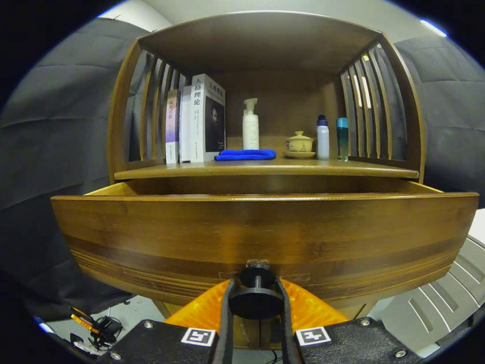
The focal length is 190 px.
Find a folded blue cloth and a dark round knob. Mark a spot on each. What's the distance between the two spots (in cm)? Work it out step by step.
Folded blue cloth: pixel (245, 155), depth ≈ 43.1 cm
Dark round knob: pixel (256, 301), depth ≈ 9.8 cm
Difference in the image plane ≈ 19.4 cm
Depth difference = 43.1 - 9.8 = 33.3 cm
Distance = √(difference in the image plane² + depth difference²) = √(19.4² + 33.3²) = 38.5 cm
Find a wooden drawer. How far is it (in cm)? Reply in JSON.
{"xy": [261, 234], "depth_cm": 12.9}
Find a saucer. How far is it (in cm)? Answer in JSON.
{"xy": [299, 155], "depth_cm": 45.2}
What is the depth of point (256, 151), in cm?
42.9
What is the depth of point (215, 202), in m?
0.12
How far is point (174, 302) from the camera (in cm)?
15.6
